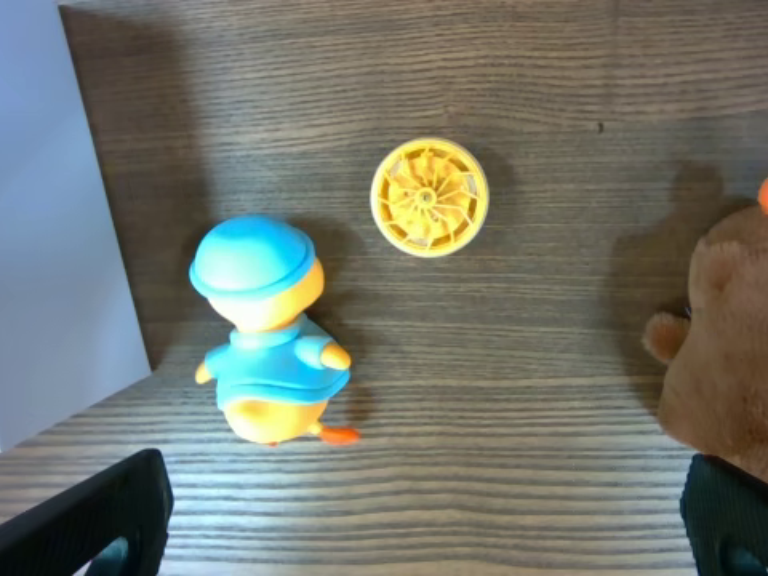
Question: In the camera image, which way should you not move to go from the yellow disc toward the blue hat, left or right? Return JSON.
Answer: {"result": "right"}

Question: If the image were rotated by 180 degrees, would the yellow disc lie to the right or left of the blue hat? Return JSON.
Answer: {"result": "left"}

